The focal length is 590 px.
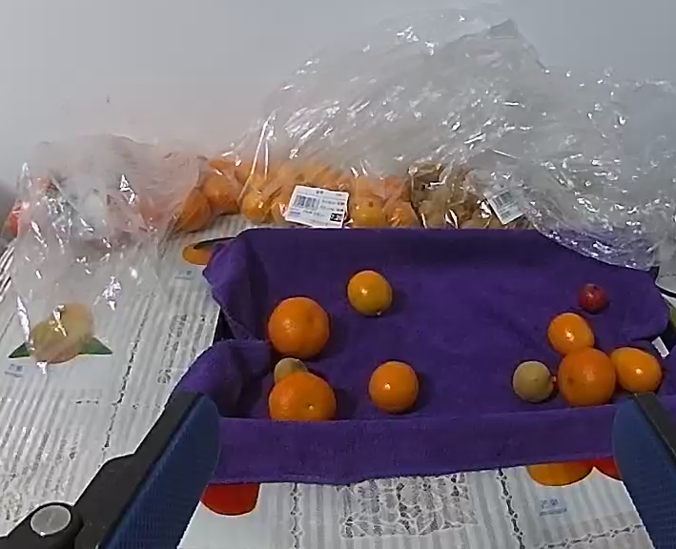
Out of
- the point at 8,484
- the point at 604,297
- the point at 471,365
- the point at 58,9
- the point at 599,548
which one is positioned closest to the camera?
the point at 599,548

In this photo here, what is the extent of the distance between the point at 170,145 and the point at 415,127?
276 mm

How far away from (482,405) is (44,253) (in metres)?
0.359

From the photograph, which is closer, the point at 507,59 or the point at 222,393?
the point at 222,393

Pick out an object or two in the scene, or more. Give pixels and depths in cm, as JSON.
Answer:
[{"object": "towel", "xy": [464, 325], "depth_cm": 43.9}]

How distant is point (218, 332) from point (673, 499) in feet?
1.141

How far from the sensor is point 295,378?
1.156ft

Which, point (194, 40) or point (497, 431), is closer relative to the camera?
point (497, 431)

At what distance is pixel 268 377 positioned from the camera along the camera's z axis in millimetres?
400

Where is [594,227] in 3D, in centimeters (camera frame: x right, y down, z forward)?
(22.3, -4.0, 47.6)

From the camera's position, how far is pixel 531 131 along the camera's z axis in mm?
514

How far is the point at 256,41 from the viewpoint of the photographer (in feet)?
1.873

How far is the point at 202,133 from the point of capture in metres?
0.628

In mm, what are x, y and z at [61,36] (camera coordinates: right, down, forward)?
(-313, -252, 556)

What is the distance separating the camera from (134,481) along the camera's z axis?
8.7 cm

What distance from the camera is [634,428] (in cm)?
10.1

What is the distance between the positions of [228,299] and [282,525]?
0.169 metres

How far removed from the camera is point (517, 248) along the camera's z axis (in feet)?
1.587
